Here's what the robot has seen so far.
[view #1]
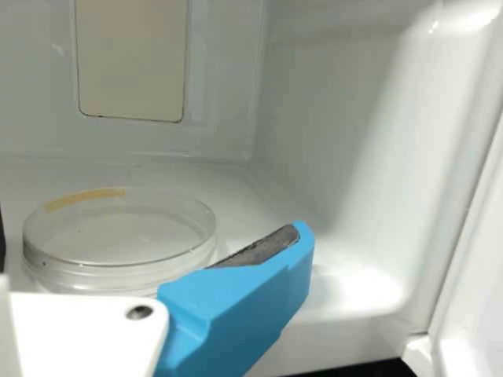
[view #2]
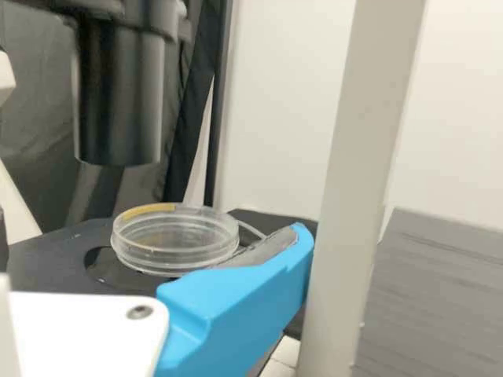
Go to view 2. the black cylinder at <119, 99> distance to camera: 197 mm
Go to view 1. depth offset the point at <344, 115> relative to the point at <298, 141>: -64 mm
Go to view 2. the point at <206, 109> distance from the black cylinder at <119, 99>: 987 mm
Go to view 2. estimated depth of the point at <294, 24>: 942 mm
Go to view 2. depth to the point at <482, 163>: 789 mm
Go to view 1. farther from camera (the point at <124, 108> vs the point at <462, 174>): the point at <124, 108>
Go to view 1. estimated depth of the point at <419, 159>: 170 mm
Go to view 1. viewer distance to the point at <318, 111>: 265 mm
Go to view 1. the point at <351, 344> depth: 177 mm
